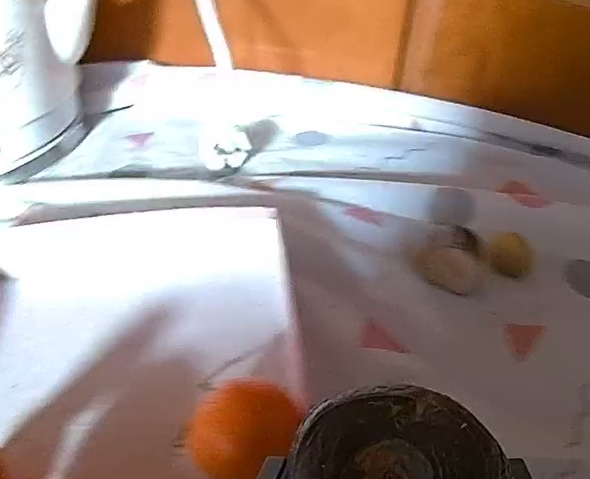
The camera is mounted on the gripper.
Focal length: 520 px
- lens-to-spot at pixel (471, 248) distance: 10.5 inches
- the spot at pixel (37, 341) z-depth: 9.0 inches
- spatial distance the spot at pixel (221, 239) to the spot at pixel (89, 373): 3.8 inches
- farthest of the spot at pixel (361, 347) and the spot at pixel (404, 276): the spot at pixel (404, 276)
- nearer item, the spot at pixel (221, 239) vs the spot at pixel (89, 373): the spot at pixel (89, 373)
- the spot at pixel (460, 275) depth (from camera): 10.6 inches
